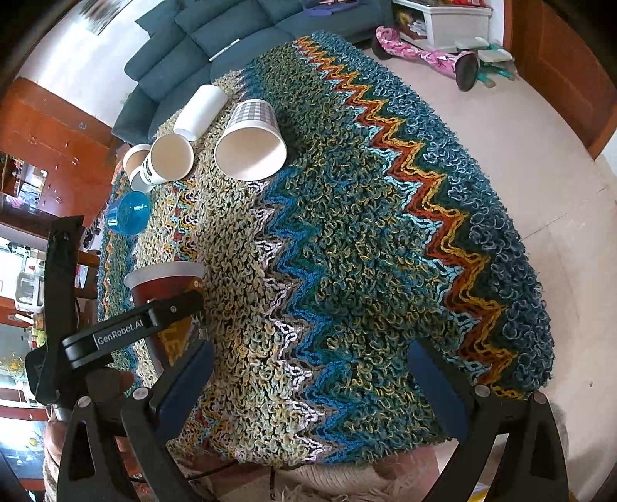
Prompt: Say the depth of point (294,368). Reply in plain English.
Response: The range from the camera to point (294,368) is 18.5 cm.

Prompt: distance camera point (498,231)
Reply in plain English.
Response: Seen from the camera, point (498,231) lies at a depth of 14.7 cm.

Prompt: Identify whichever of point (400,100) and point (509,340) lies farther from the camera. Reply in plain English.
Response: Of the pair point (400,100) and point (509,340), the one farther out is point (400,100).

Prompt: Based on this photo, what's the distance between point (216,283) and point (294,368)? Reply in plain English.
Response: In the real scene, point (216,283) and point (294,368) are separated by 11.9 cm, point to point.

